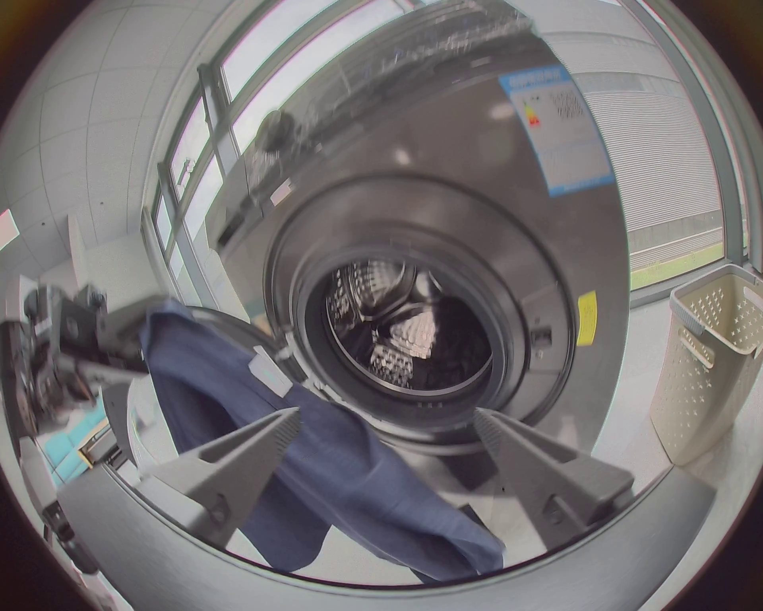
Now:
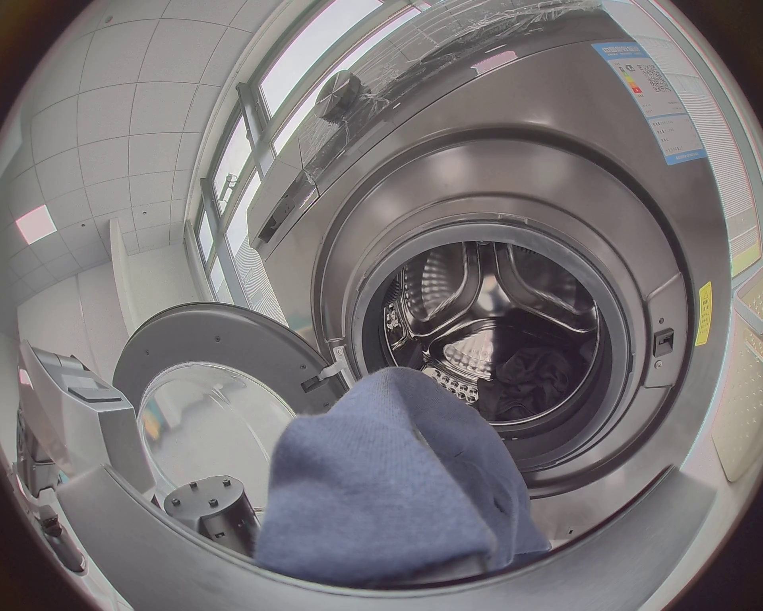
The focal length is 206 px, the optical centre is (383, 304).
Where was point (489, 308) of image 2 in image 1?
[426, 294]
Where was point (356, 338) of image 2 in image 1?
[301, 326]
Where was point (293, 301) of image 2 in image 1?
[248, 295]
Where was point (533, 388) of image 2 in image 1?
[458, 364]
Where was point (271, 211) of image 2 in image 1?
[227, 221]
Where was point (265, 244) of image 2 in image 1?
[223, 248]
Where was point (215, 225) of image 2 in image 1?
[173, 211]
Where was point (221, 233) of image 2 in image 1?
[179, 219]
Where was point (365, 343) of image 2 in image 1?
[309, 330]
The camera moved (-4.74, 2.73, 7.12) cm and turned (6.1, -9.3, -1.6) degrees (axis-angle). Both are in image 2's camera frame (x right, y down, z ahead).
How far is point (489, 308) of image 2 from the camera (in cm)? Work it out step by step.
Match in image 1: (426, 294)
Lens distortion: too large to triangulate
Estimated depth ~ 43.8 cm
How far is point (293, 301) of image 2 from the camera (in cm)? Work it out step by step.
Match in image 1: (248, 295)
Lens distortion: too large to triangulate
Estimated depth ~ 34.2 cm
